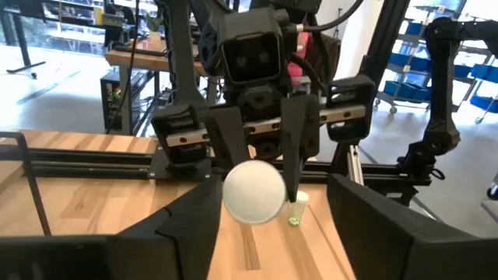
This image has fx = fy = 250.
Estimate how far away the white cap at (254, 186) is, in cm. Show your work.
Real span ≈ 2.4 cm
Endpoints: (254, 160), (254, 223)
Span in pixels = 223 - 160 = 63 px
Depth = focal length × real span / span in pixels = 250 × 2.4 / 63 = 9.5 cm
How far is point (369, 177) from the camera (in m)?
0.629
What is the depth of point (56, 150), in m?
0.518
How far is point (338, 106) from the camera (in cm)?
21.6
